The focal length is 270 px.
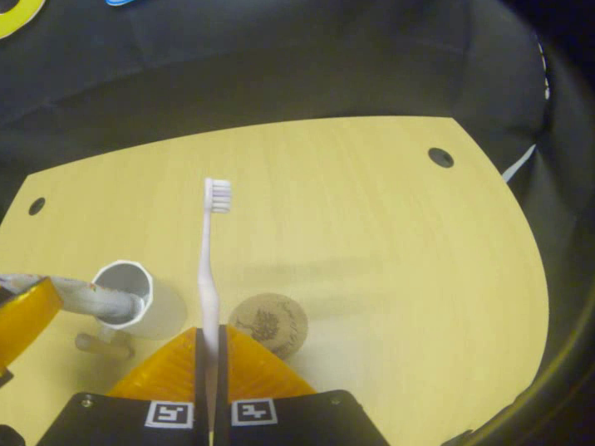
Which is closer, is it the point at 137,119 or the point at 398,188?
the point at 398,188

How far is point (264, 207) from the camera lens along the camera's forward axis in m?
0.37

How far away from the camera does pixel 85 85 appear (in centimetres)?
37.2

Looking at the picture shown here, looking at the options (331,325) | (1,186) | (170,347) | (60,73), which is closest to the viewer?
(170,347)

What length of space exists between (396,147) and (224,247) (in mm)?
356

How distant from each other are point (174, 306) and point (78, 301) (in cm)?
10.5

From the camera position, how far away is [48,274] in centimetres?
27.9

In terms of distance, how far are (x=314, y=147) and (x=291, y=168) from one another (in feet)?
0.24

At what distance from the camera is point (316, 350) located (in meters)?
0.25

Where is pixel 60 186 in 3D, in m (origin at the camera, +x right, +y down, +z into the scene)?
(-0.482, -0.102, 0.411)

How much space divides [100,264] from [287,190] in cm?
29.3

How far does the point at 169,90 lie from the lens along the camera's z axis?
430mm

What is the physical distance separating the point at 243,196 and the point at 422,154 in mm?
329

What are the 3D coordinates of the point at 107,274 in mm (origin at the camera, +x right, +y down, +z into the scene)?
(-179, 56, 212)

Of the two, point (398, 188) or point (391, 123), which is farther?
point (391, 123)

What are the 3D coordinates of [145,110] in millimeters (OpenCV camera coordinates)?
(-288, -276, 458)

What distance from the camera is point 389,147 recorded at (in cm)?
45.6

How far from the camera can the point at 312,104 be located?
0.50 metres

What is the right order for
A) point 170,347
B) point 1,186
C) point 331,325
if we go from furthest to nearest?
point 1,186 → point 331,325 → point 170,347

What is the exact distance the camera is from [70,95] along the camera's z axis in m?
0.38

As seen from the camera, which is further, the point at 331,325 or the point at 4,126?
the point at 4,126

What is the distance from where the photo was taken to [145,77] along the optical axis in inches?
15.51

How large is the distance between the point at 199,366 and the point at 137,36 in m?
0.54
